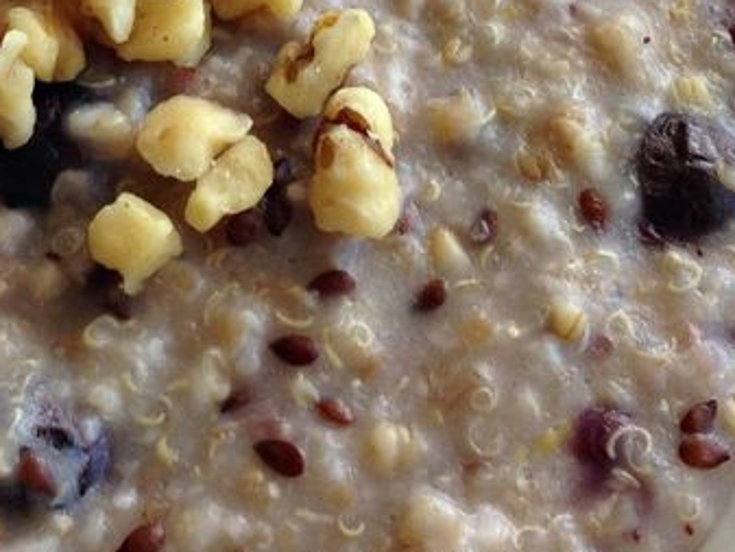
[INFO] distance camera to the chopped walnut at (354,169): 11.7 inches
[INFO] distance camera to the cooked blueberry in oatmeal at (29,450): 11.4 inches
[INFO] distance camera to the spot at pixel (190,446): 11.6 inches
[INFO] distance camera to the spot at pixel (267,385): 11.7 inches
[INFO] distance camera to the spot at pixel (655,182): 12.3 inches
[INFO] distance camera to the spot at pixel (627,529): 11.6 inches
